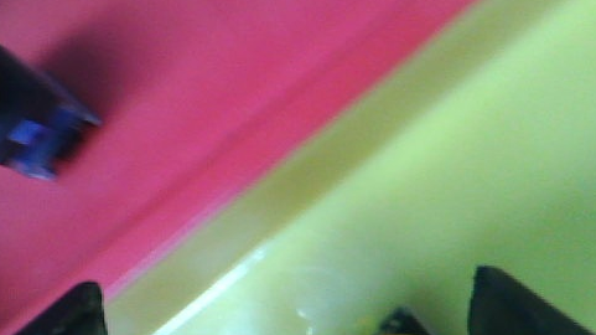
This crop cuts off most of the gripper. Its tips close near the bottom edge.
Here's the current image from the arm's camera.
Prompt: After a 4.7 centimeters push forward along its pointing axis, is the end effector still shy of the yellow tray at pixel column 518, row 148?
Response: yes

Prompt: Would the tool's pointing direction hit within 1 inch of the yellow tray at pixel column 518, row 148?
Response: no

